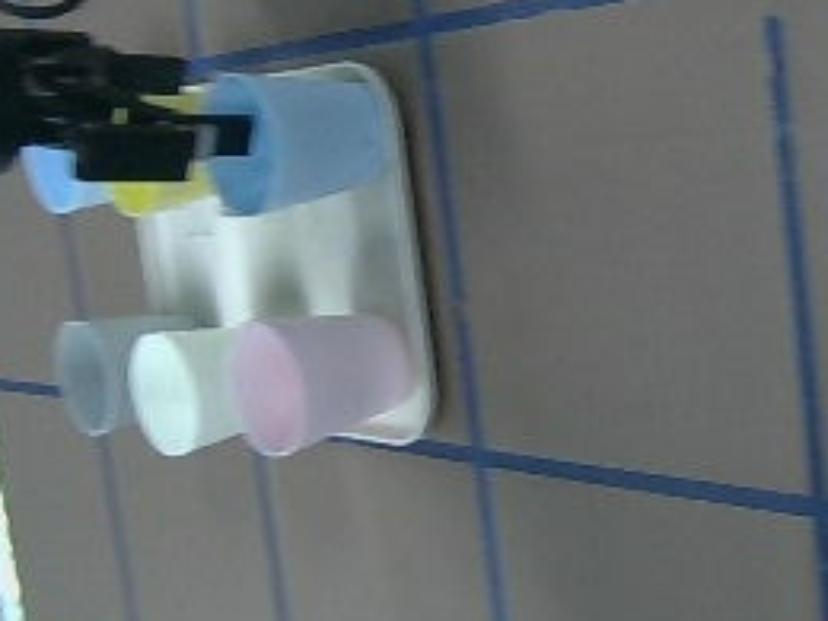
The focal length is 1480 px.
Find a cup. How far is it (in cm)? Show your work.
Pixel: (310, 377)
Edge pixels: (234, 391), (415, 374)
Span in the image = sqrt((415 - 234)**2 + (391 - 374)**2) = 182 px
Actual span ~ 10.2 cm
Depth = focal length * actual span / span in the image = 1480 * 10.2 / 182 = 82.9 cm
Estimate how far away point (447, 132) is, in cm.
79.9
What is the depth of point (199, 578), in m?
1.11
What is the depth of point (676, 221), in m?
0.69
